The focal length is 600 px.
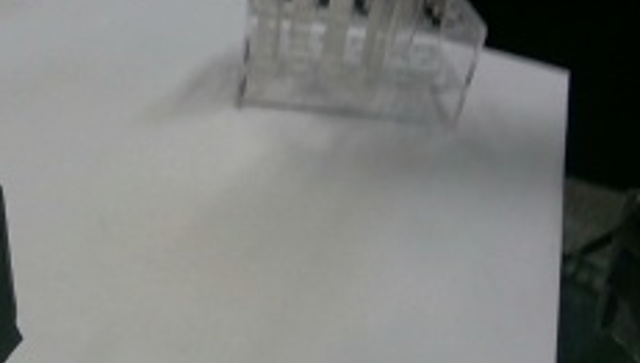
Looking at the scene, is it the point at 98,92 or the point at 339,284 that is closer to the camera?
the point at 339,284

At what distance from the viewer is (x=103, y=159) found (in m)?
0.341

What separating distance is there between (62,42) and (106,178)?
197 mm

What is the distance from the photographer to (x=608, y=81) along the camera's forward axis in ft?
3.820

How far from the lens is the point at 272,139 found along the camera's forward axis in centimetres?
39.0

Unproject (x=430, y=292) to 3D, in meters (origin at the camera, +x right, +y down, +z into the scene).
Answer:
(0.052, 0.053, 0.294)

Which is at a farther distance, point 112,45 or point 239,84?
point 112,45

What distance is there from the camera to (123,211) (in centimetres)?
30.5

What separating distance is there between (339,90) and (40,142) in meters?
0.203

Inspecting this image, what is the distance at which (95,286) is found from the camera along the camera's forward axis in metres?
0.258

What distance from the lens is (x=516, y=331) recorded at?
0.931 ft

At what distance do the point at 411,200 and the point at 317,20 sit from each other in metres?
0.142

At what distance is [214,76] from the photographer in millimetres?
454

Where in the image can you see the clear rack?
(361, 48)

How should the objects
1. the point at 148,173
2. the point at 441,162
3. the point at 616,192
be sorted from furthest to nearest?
the point at 616,192 > the point at 441,162 > the point at 148,173

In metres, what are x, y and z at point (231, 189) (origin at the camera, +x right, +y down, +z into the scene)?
(-0.051, 0.005, 0.336)

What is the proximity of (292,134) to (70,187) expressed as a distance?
14.8cm

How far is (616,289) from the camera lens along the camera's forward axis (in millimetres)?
90
